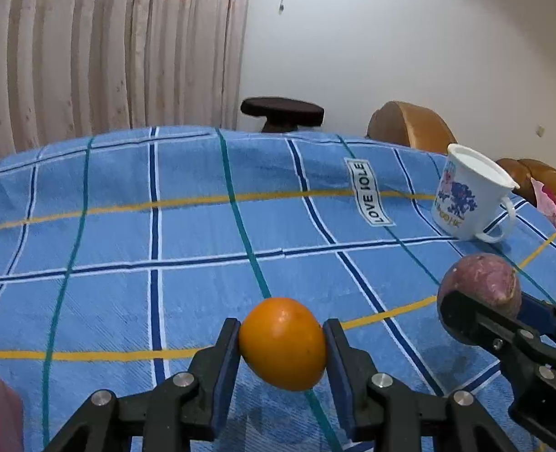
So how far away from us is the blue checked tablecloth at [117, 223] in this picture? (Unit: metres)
Roughly 0.232 m
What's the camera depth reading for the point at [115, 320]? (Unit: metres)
Roughly 0.152 m
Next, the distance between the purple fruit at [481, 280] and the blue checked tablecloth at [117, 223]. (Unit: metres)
Roughly 0.280 m
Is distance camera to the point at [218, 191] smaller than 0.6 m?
Yes
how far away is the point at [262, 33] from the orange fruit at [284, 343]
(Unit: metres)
Roughly 2.604 m
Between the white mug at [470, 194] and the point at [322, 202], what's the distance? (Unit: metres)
Roughly 0.174 m
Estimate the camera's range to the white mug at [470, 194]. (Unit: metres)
Roughly 0.264 m
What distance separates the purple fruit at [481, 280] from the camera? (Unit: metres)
Roughly 0.109 m
